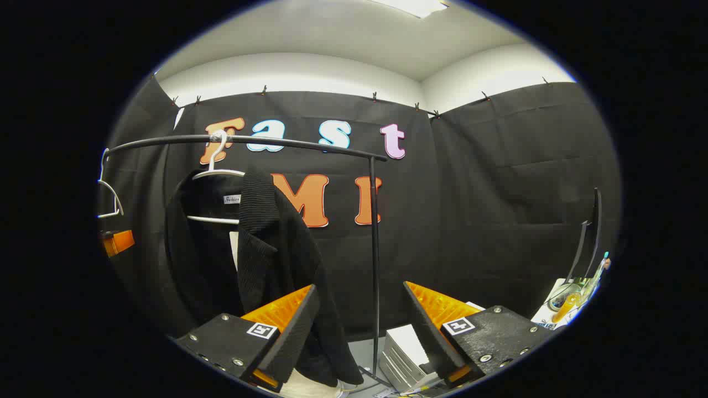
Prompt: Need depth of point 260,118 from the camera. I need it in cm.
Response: 89cm.

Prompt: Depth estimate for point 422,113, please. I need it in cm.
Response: 130cm.

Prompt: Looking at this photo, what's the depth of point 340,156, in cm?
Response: 103cm.

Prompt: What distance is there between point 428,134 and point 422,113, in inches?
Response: 10in.

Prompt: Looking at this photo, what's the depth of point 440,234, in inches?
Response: 50in.

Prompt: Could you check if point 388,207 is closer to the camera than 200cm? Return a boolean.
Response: True

